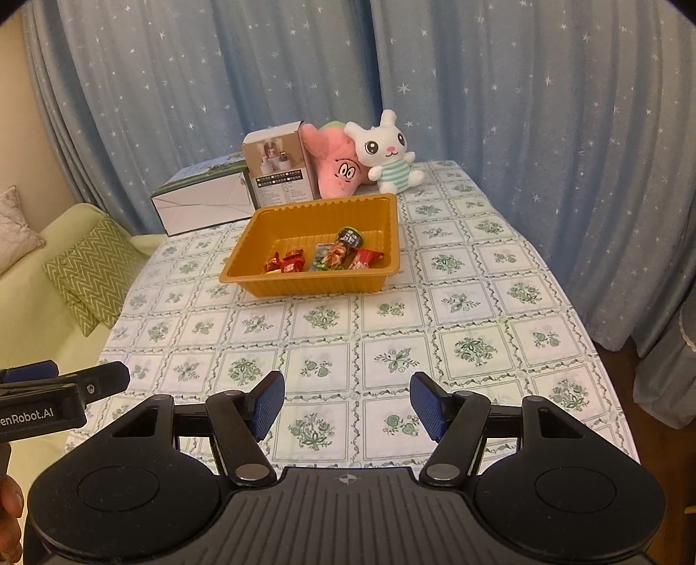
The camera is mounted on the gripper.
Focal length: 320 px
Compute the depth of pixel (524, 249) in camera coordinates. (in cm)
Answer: Approx. 49.4 centimeters
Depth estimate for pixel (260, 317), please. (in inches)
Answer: Approx. 19.1 inches
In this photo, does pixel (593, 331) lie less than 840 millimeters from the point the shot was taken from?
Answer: No
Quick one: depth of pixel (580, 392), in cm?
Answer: Approx. 29.7 centimeters
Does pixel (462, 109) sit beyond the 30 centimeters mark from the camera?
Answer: Yes
